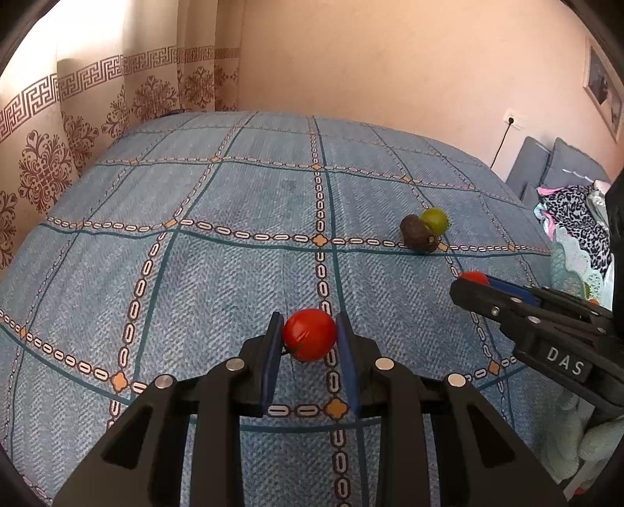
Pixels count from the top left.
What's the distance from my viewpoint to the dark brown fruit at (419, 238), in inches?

7.4 inches

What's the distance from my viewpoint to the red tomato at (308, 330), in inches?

4.2 inches

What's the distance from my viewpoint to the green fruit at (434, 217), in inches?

8.3 inches

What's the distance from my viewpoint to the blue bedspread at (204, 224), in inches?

7.3 inches

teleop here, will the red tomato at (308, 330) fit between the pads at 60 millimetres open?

Yes

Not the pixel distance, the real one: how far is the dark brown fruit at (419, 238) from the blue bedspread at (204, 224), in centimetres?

18.1 centimetres

